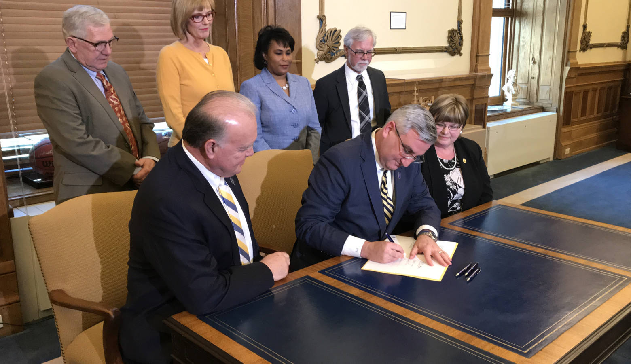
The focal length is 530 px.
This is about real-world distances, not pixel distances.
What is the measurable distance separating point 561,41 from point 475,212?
233 inches

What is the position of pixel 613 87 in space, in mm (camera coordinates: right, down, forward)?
(4795, -1520, 8477)

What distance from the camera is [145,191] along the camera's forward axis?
63.1 inches

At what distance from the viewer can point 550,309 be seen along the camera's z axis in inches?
60.5

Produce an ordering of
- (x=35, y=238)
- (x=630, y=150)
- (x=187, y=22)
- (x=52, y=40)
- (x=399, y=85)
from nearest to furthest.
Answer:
1. (x=35, y=238)
2. (x=187, y=22)
3. (x=52, y=40)
4. (x=399, y=85)
5. (x=630, y=150)

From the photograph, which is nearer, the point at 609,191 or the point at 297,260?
the point at 297,260

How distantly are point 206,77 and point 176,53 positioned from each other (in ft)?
0.64

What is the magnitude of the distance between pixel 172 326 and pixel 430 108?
1866mm

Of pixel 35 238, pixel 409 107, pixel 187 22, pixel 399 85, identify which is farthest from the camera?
pixel 399 85

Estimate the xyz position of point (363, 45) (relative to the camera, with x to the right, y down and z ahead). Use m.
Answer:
(0.31, -0.88, 3.41)

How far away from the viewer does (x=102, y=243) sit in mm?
1888

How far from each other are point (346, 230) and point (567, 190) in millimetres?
4588

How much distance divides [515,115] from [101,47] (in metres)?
6.08

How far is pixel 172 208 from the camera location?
1.56 m

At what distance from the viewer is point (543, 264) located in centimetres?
187

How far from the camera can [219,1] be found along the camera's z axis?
12.6 ft

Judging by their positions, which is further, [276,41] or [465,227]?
[276,41]

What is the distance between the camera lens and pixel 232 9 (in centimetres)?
381

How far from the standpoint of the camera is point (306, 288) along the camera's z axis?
167 cm

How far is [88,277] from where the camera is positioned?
184 cm

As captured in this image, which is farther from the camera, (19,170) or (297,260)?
(19,170)

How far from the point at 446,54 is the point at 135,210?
16.2ft

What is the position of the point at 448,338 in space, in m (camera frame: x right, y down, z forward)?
(0.35, 0.41, 1.37)
